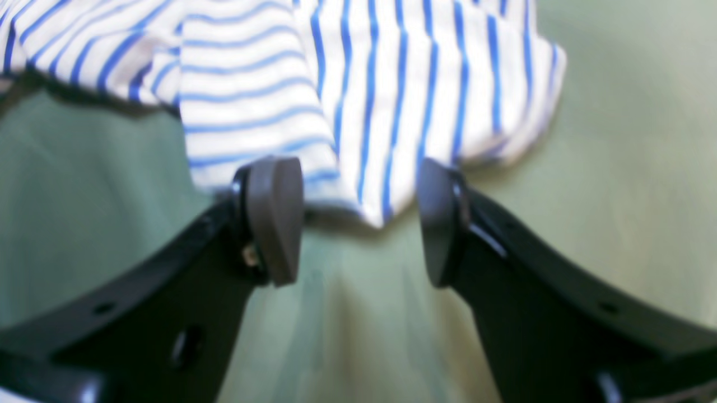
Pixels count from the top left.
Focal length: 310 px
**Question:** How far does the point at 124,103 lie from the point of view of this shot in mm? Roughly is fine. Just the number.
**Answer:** 206

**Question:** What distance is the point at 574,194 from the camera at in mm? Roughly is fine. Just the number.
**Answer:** 173

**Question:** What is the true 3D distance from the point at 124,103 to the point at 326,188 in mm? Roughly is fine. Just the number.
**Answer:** 154

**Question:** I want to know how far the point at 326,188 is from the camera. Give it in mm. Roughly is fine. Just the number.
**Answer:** 179

